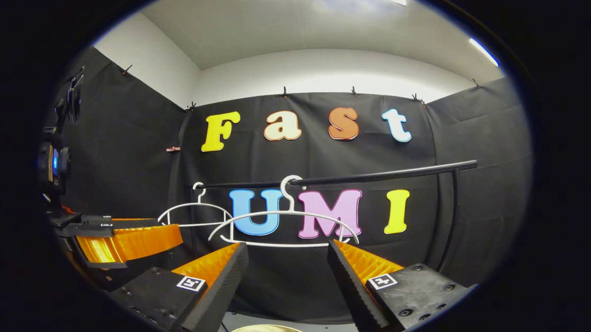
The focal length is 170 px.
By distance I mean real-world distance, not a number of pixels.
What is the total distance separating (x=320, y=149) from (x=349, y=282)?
2.910 feet

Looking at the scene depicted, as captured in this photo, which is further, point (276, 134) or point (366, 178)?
point (276, 134)

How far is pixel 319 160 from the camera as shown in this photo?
36.31 inches

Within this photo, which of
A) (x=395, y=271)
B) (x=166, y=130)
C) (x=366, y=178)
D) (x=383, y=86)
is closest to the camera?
(x=395, y=271)

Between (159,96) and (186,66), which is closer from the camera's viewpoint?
(159,96)

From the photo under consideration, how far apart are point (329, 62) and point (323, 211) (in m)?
1.74

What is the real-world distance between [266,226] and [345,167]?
0.57 metres

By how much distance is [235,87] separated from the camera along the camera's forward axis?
1.56 metres

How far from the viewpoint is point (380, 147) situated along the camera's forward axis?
91.0cm

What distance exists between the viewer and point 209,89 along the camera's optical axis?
1.61 metres

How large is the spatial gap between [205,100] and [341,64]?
1618 mm

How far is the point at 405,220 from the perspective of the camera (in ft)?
2.49

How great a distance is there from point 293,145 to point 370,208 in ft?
1.97

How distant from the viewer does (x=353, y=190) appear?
0.84 metres

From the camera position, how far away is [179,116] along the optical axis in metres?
1.07

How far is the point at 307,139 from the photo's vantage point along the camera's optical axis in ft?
3.16

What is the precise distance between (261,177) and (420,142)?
1.09m

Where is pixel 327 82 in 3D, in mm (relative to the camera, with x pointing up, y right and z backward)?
(926, 327, -1402)

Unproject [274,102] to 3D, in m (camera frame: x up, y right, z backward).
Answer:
(0.500, -0.141, -1.067)

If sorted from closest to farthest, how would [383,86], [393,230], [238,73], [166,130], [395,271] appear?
1. [395,271]
2. [393,230]
3. [166,130]
4. [383,86]
5. [238,73]

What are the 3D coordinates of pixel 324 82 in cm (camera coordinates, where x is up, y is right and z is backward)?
(91.9, 29.6, -140.6)

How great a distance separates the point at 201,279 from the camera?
0.227 ft
